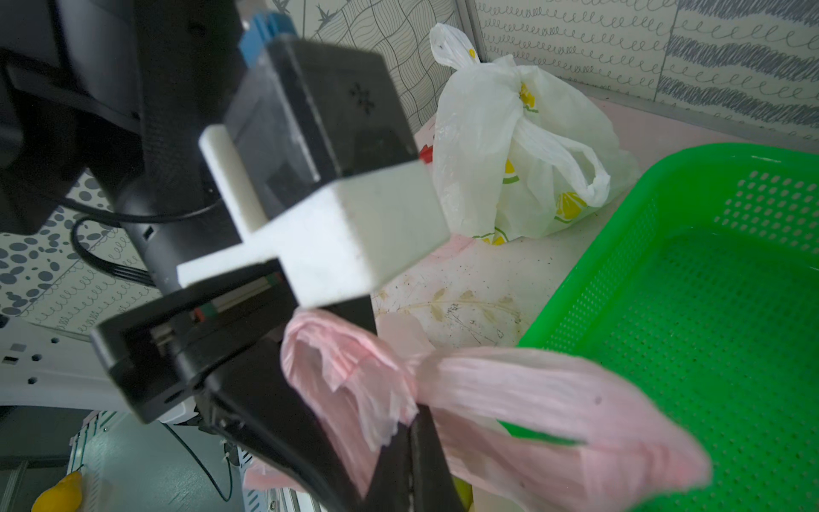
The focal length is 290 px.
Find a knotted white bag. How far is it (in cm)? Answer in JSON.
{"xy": [487, 132], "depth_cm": 31.8}
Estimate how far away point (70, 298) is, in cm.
52.6
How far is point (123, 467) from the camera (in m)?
0.579
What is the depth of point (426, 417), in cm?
8.2
